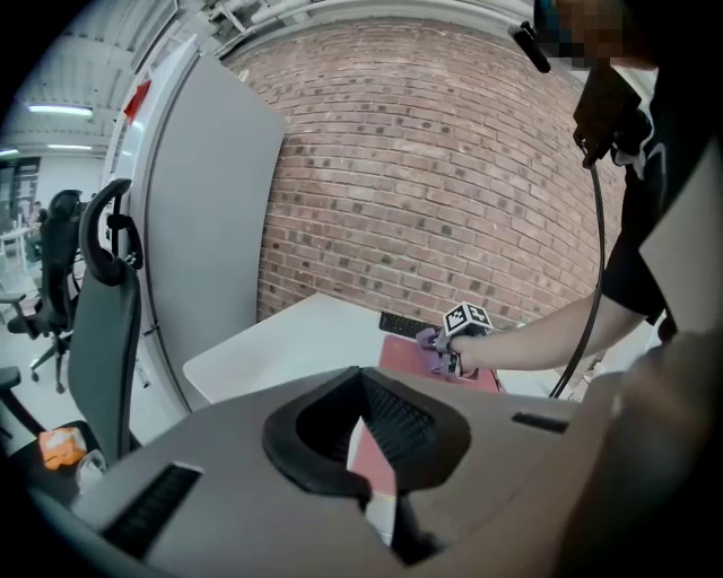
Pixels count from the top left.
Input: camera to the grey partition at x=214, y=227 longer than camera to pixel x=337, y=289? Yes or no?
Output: no
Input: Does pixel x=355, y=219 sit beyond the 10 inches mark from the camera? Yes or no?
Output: yes
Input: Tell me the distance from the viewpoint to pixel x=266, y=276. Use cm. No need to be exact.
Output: 83 centimetres
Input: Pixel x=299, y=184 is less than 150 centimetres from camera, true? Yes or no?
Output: yes
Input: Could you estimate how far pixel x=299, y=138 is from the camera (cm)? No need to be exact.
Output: 63 centimetres
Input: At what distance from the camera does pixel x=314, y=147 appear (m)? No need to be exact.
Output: 0.63 metres
